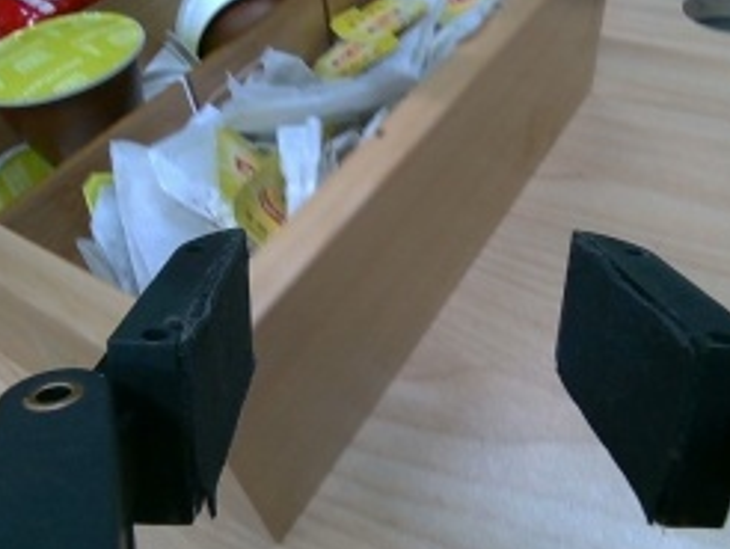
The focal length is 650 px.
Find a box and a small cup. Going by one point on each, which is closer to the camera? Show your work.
Box: at (357, 271), depth ≈ 15.3 cm
Small cup: at (57, 75), depth ≈ 18.1 cm
Comparison: 15.3 < 18.1
Answer: box
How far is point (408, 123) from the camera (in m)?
0.161
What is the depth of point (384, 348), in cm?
18.3
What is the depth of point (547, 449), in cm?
17.7
